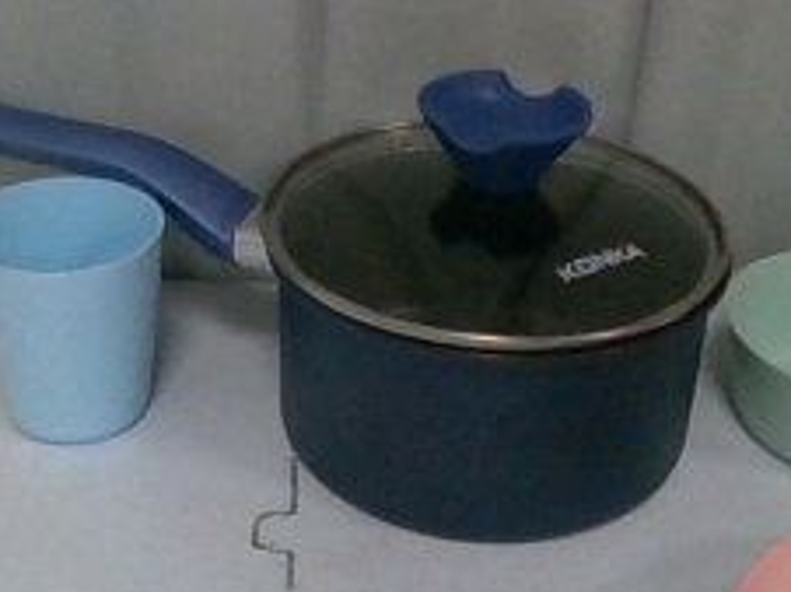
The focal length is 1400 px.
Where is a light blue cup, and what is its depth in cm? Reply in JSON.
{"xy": [54, 355], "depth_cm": 51.5}
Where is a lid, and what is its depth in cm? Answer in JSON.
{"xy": [596, 257], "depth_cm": 47.7}
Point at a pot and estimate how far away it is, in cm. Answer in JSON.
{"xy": [449, 232], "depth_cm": 50.0}
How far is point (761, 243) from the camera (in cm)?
61.8
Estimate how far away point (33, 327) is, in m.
0.506
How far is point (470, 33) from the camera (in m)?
0.561
